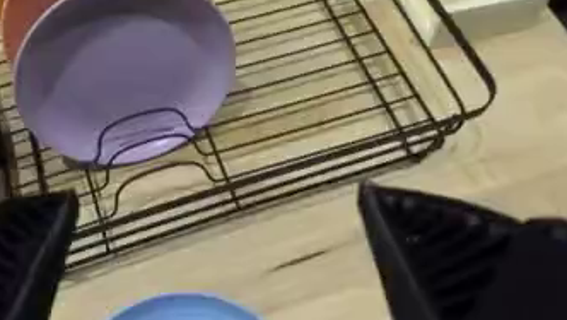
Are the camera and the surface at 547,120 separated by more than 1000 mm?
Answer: No
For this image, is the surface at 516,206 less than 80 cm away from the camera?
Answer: Yes
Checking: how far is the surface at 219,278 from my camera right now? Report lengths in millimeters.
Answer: Its depth is about 499 mm.
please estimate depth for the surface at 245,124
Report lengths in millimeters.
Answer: 569 mm from the camera.
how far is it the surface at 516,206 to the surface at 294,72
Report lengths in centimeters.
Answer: Around 22.7 cm, point to point.
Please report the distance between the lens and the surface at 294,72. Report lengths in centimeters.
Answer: I'd estimate 60.3 cm.
